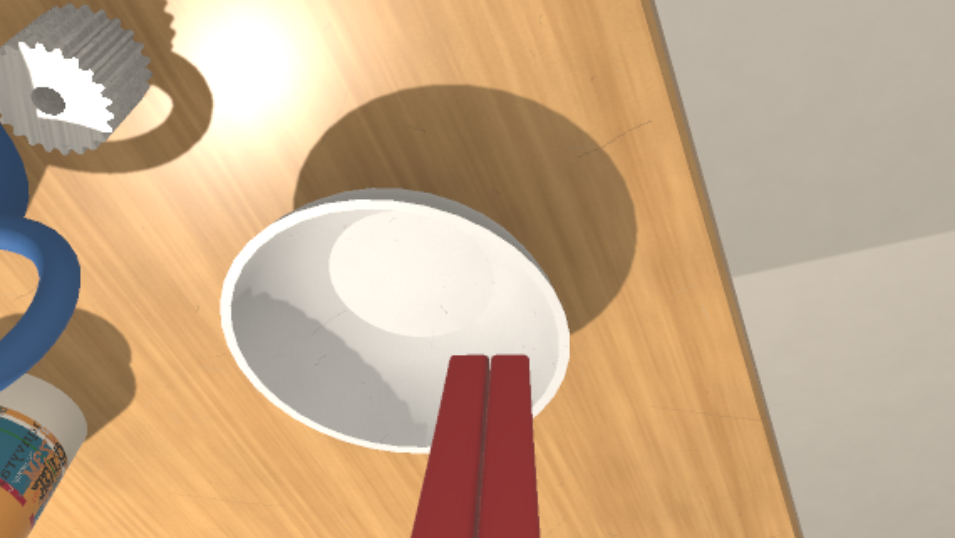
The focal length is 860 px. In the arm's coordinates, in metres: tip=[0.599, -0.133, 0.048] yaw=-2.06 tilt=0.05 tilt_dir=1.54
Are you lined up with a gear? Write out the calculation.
Gear: pixel (74, 67)
Going straight down, the gripper lands at: (525, 109)
Error right in the image ≈ -0.108 m
Error up in the image ≈ 0.023 m
Image right, in the arm's axes = (cos(yaw), sin(yaw)) = (cos(-2.06), sin(-2.06)) = (-0.470, -0.883)
Image up, in the arm's axes = (-sin(yaw), cos(yaw)) = (0.883, -0.470)
Move = error right * image right + error up * image up = -0.108 * (-0.470, -0.883) + 0.023 * (0.883, -0.470) = (0.071, 0.085) m
New position = tip + move = (0.599, -0.133) + (0.071, 0.085) = (0.670, -0.048) m
Distance to move = sqrt(0.071^2 + 0.085^2) = 0.111 m
Lined up (within 0.02 m)? 0.111 >= 0.02, so no
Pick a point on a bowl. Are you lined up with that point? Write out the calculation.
Bowl: pixel (386, 312)
Going straight down, the gripper lands at: (525, 109)
Error right in the image ≈ -0.046 m
Error up in the image ≈ -0.073 m
Image right, in the arm's axes = (cos(yaw), sin(yaw)) = (cos(-2.06), sin(-2.06)) = (-0.470, -0.883)
Image up, in the arm's axes = (-sin(yaw), cos(yaw)) = (0.883, -0.470)
Move = error right * image right + error up * image up = -0.046 * (-0.470, -0.883) + (-0.073) * (0.883, -0.470) = (-0.043, 0.075) m
New position = tip + move = (0.599, -0.133) + (-0.043, 0.075) = (0.556, -0.058) m
Distance to move = sqrt((-0.043)^2 + 0.075^2) = 0.086 m
Lined up (within 0.02 m)? 0.086 >= 0.02, so no
